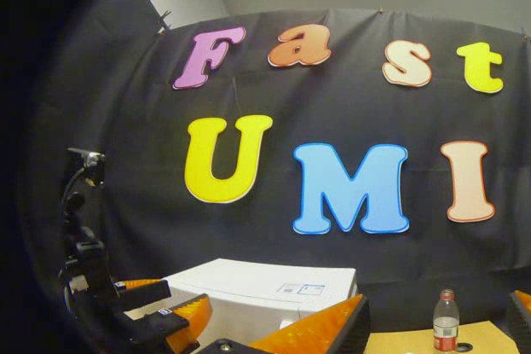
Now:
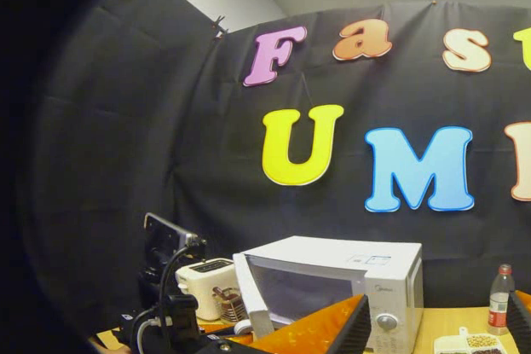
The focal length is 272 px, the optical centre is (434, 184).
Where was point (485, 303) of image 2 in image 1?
[428, 328]
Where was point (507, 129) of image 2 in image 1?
[443, 148]
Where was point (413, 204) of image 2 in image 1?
[345, 226]
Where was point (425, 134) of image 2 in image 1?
[358, 151]
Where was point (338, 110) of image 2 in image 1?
[267, 121]
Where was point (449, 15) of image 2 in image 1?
[394, 25]
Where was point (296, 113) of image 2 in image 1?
[222, 123]
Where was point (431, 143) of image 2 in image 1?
[364, 161]
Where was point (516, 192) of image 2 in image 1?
[452, 213]
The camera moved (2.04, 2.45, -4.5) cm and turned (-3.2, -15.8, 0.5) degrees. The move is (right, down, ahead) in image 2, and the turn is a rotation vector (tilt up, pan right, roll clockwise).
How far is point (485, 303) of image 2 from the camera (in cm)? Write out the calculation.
Same point in image 1: (428, 328)
Lens distortion: too large to triangulate
Depth ≈ 79.6 cm
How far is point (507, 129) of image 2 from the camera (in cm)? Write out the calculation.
Same point in image 1: (443, 148)
Lens distortion: too large to triangulate
Depth ≈ 86.6 cm
